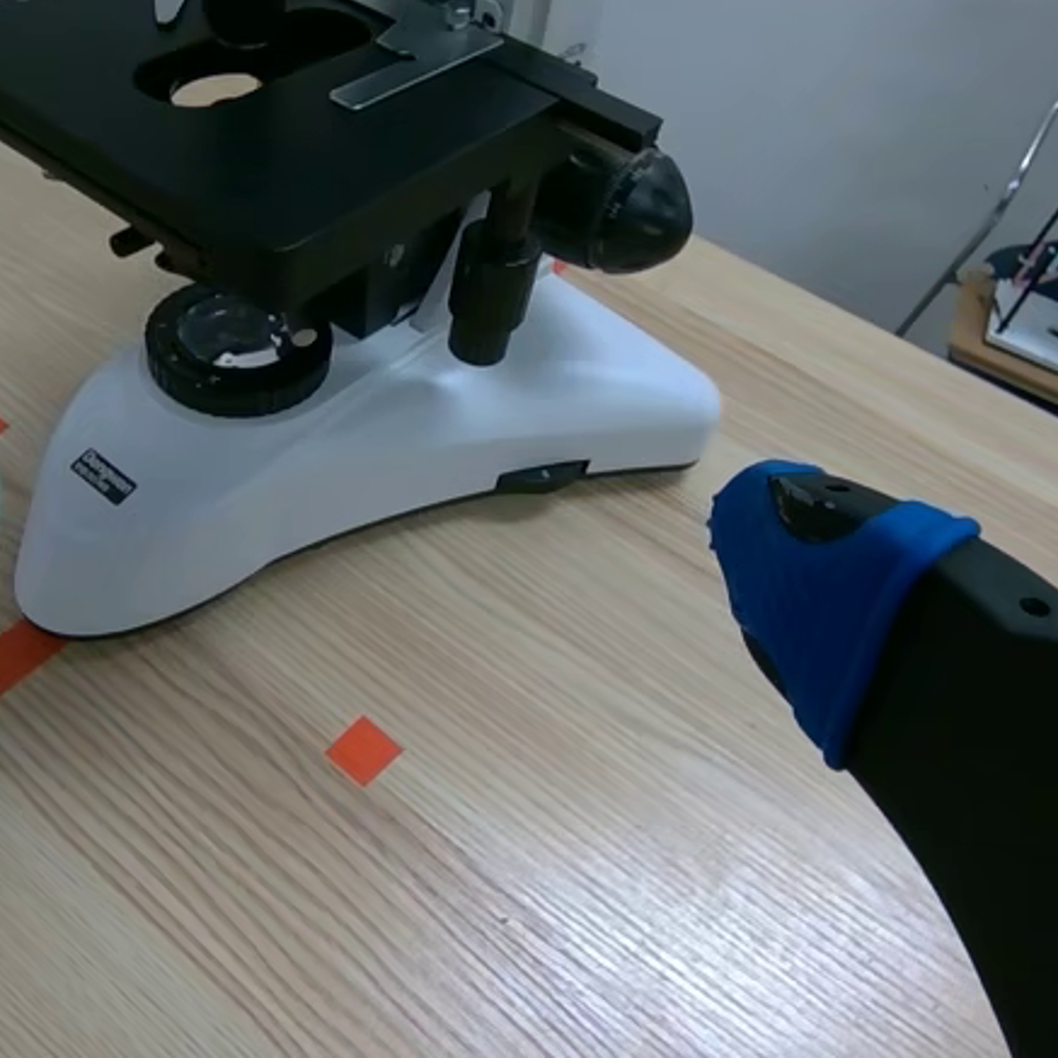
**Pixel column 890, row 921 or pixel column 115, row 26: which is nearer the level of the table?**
pixel column 890, row 921

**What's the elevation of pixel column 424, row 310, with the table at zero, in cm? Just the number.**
7.8

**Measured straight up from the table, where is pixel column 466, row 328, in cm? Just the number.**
10.0

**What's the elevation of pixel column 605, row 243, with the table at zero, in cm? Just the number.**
12.1

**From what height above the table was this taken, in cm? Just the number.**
30.6

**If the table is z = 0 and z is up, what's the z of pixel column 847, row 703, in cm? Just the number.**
22.7

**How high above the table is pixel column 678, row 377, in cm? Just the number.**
4.6

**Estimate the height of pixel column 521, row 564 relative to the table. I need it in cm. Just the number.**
0.0

